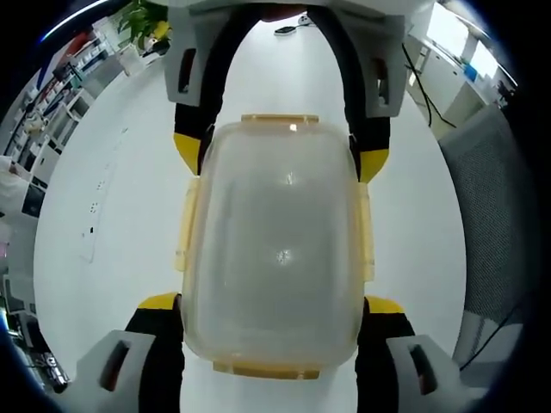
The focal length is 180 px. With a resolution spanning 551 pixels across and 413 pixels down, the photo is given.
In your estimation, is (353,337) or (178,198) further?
(178,198)

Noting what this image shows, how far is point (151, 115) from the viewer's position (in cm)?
25.5

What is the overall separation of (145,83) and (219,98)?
0.516 meters

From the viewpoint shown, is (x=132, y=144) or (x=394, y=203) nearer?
(x=394, y=203)

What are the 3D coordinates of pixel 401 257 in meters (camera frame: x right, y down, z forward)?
(0.138, 0.047, 0.155)

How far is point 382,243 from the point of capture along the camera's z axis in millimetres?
161

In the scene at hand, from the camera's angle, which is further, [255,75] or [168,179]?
[255,75]

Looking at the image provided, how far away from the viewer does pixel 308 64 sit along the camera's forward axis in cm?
27.9

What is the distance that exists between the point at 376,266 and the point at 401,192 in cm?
9.7

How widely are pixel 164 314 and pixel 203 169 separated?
100 millimetres

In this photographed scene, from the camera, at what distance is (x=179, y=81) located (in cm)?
6.4

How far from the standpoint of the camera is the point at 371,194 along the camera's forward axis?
17.9 cm

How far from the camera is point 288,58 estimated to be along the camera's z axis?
11.41 inches

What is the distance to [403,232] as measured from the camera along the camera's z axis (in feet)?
0.534

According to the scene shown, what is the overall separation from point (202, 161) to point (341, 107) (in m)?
0.222

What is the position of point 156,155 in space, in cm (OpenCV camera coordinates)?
(-16.9, -8.5, 21.8)

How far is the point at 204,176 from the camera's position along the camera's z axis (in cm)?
12.2

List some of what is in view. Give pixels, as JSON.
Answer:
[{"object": "white table", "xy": [95, 198]}, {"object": "grey mesh chair", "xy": [504, 198]}, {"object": "clear plastic container", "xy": [274, 249]}, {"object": "black cable", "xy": [422, 89]}, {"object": "potted plant", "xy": [146, 21]}]
